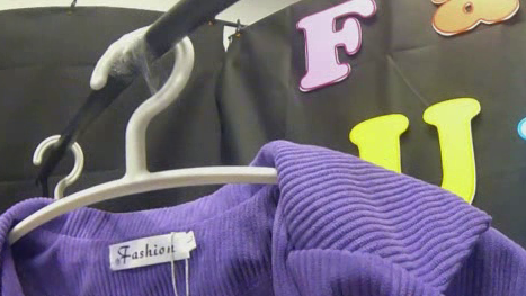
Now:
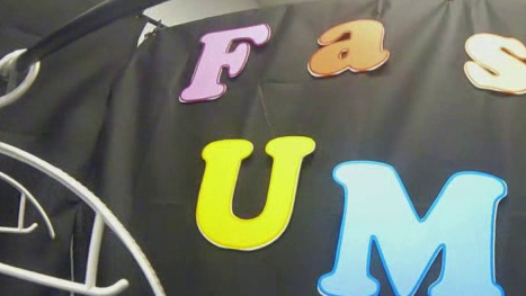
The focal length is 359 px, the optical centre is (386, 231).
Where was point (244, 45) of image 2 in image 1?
[352, 20]
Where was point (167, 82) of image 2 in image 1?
[279, 76]
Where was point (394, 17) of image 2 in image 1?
out of view
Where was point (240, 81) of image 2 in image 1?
[364, 56]
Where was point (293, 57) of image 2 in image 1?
[412, 22]
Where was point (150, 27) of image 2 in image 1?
[230, 30]
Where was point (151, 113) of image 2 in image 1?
[274, 109]
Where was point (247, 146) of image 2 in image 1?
[401, 121]
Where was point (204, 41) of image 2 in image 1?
[302, 26]
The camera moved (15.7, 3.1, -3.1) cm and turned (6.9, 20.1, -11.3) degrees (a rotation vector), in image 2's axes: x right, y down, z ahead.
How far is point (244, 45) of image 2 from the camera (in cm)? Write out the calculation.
Match in image 1: (352, 20)
Lens distortion: too large to triangulate
Depth ≈ 92.9 cm
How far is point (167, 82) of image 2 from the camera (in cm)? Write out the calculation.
Match in image 1: (279, 76)
Lens distortion: too large to triangulate
Depth ≈ 94.7 cm
